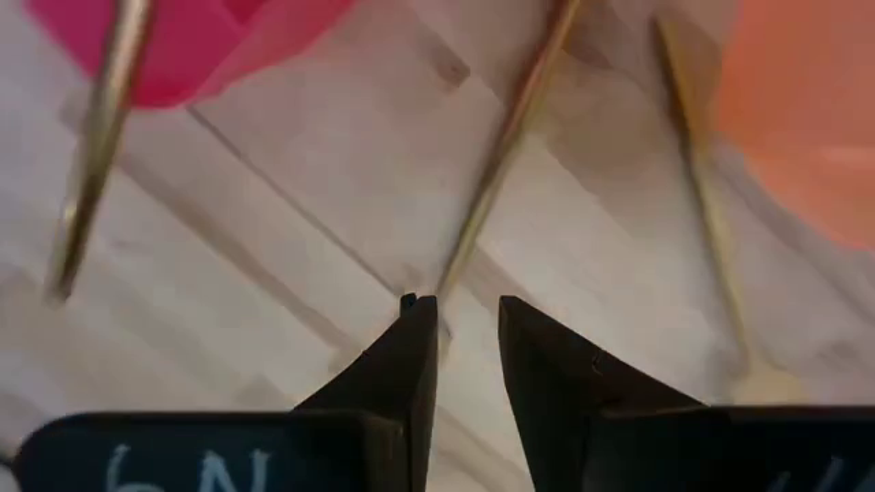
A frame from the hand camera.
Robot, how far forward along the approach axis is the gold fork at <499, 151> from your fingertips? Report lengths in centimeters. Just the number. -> 6.7
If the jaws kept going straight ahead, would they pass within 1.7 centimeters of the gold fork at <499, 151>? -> no
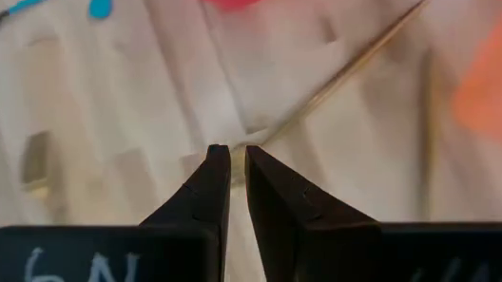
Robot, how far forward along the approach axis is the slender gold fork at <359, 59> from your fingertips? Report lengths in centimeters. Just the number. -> 12.5
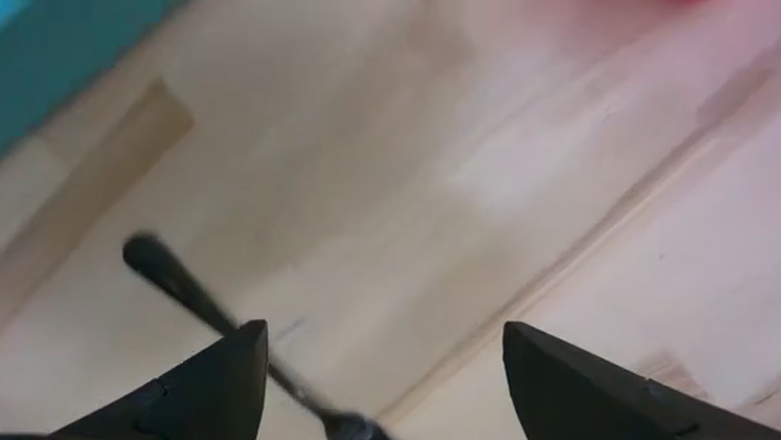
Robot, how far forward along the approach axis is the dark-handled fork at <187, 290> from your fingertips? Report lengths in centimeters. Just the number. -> 8.2
